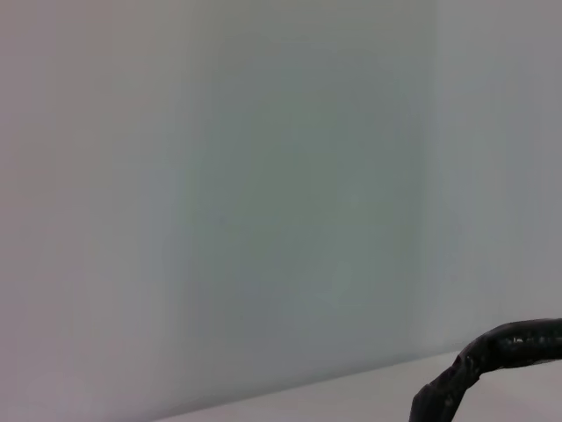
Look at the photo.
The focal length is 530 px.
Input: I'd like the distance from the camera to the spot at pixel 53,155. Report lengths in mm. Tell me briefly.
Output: Estimated at 387 millimeters.
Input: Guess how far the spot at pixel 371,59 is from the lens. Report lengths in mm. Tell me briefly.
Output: Around 510 millimeters.
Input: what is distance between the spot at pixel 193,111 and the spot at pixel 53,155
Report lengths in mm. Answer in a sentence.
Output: It's about 111 millimeters.
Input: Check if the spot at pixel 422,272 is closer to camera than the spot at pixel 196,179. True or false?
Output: false
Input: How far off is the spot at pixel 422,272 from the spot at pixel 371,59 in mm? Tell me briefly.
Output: roughly 239 millimeters
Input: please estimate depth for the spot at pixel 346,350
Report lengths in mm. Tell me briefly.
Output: 555 millimeters or so.
